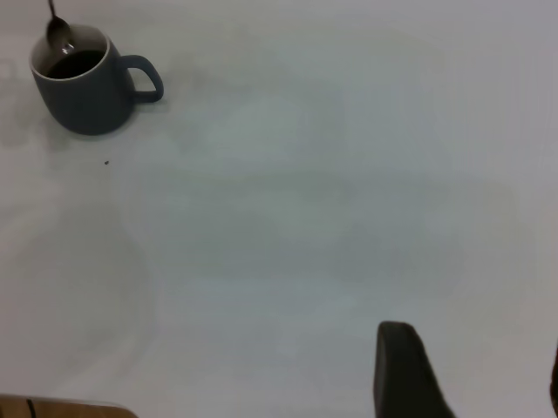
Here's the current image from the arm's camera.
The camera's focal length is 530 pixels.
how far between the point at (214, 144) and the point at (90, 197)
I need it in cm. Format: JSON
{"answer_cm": 14.4}
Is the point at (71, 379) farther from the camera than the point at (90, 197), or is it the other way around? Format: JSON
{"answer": "point at (90, 197)"}
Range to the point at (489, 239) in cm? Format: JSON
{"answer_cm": 52.6}
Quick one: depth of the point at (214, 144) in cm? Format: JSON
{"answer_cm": 59.0}
